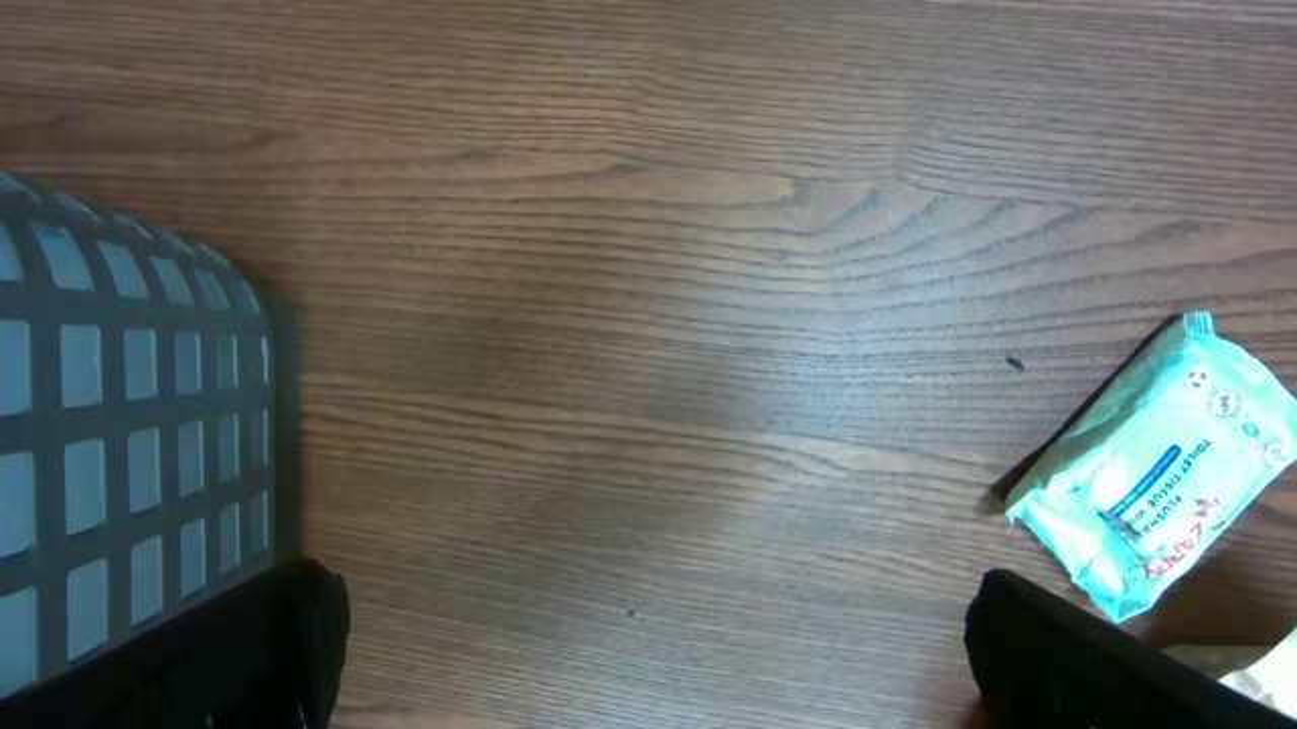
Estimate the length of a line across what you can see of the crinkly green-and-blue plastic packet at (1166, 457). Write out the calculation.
Real size ~ 12.0 cm
Endpoints: (1064, 564), (1258, 363)
Apparent size = sqrt((1258 - 1064)**2 + (564 - 363)**2) = 279 px
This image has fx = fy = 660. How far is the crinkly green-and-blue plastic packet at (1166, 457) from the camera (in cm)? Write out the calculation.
Distance from the camera = focal length * real size / apparent size = 660 * 12.0 / 279 = 28.4 cm
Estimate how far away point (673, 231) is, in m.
0.32
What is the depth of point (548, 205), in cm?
32.3
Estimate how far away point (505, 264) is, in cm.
32.5
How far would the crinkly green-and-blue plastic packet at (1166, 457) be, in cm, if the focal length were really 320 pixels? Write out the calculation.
Distance from the camera = focal length * real size / apparent size = 320 * 12.0 / 279 = 13.8 cm
